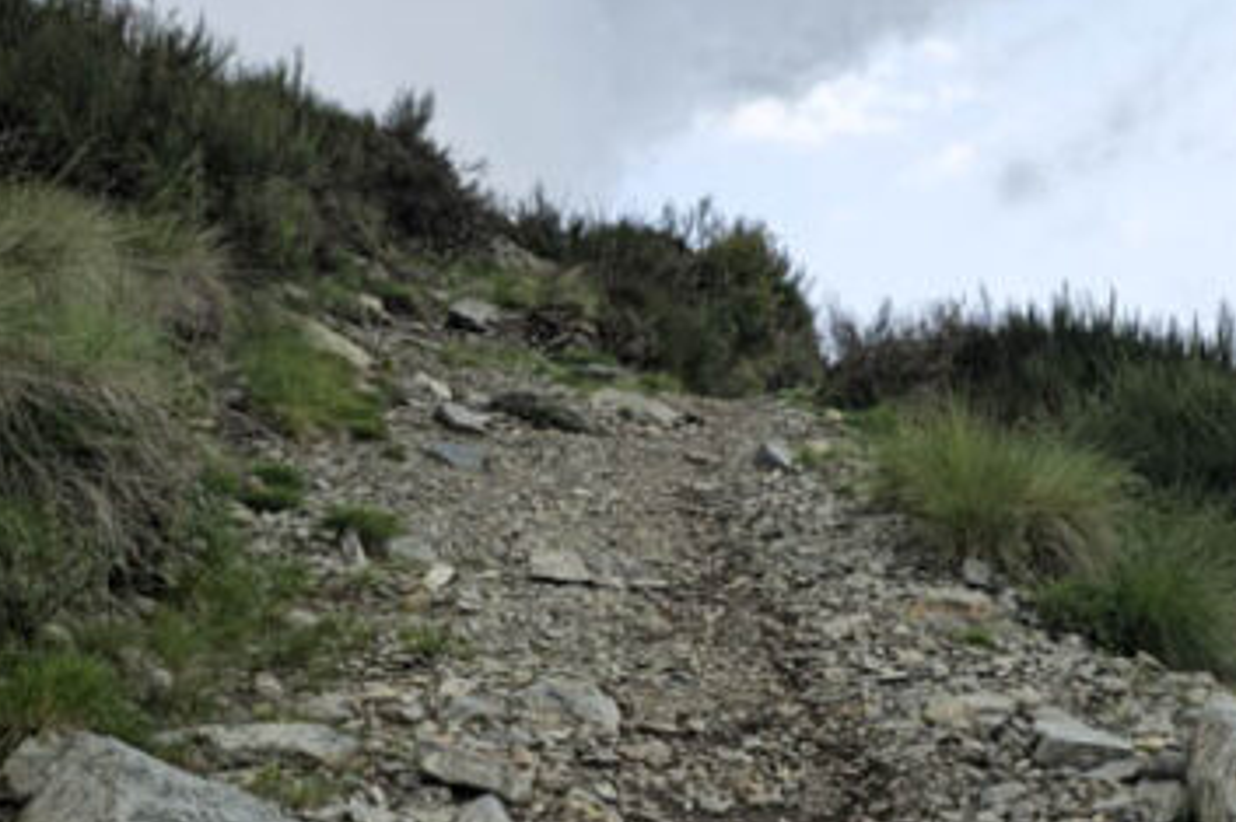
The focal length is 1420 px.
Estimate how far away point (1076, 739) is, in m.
5.10
